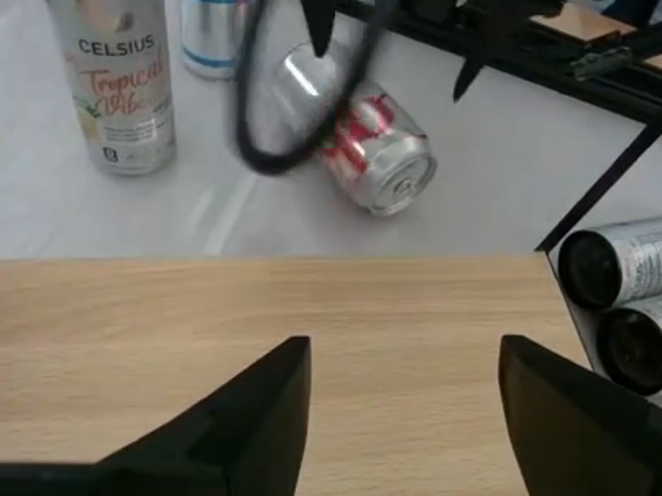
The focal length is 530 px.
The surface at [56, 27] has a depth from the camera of 0.271 meters.
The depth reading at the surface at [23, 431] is 0.212 meters.
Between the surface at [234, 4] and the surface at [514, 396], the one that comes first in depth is the surface at [514, 396].
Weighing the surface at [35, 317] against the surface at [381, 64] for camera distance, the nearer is the surface at [35, 317].
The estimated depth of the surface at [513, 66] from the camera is 0.493 meters.
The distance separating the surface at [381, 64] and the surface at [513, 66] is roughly 0.127 meters.
